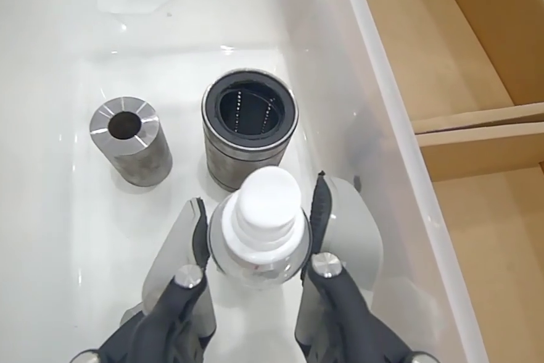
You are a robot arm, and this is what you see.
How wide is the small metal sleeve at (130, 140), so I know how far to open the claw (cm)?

Around 3.6 cm across.

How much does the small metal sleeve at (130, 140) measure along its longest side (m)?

Around 0.058 m, longest side.

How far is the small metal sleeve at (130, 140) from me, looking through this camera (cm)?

16.2 cm from the camera.

